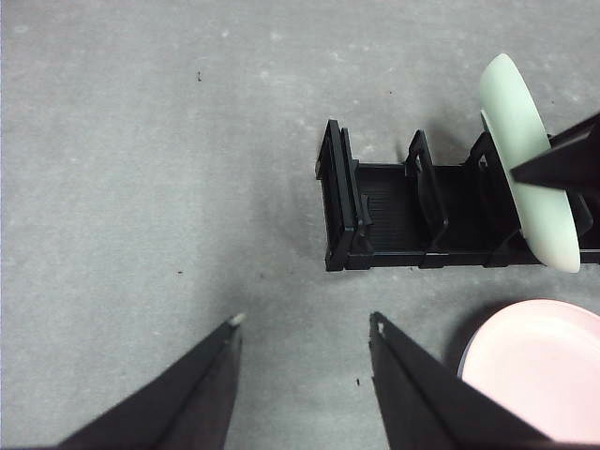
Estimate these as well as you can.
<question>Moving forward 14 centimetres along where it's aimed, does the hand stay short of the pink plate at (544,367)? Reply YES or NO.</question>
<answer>YES</answer>
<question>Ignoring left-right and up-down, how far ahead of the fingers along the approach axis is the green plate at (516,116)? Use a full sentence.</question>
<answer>The approach depth from the fingertips to the green plate at (516,116) is about 8.1 inches.</answer>
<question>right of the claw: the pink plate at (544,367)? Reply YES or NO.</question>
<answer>YES</answer>
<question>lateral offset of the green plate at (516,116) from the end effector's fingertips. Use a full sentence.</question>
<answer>Relative to the jaws, the side-to-side position of the green plate at (516,116) is 5.8 inches to the right.</answer>
